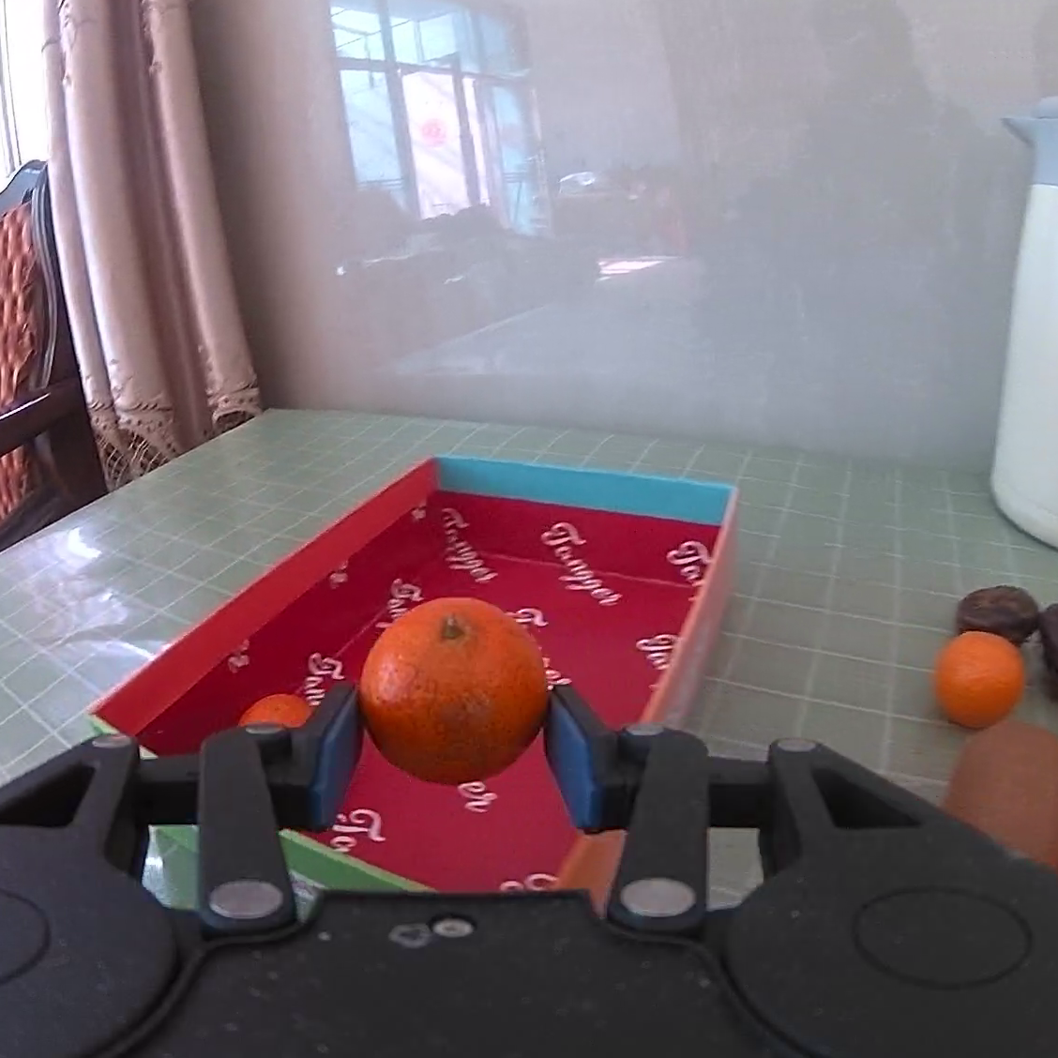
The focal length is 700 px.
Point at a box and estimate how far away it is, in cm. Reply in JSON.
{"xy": [613, 567], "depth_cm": 35.2}
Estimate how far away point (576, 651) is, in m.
0.30
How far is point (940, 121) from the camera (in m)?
0.33
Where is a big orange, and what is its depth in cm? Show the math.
Position in the image: (452, 694)
Endpoints: (398, 766), (510, 616)
Apparent size = sqrt((510 - 398)**2 + (766 - 616)**2) = 187 px
Actual size ~ 3.3 cm
Depth = focal length * actual size / apparent size = 700 * 3.3 / 187 = 12.4 cm
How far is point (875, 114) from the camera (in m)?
0.35
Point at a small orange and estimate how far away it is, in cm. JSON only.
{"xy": [978, 669], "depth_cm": 20.2}
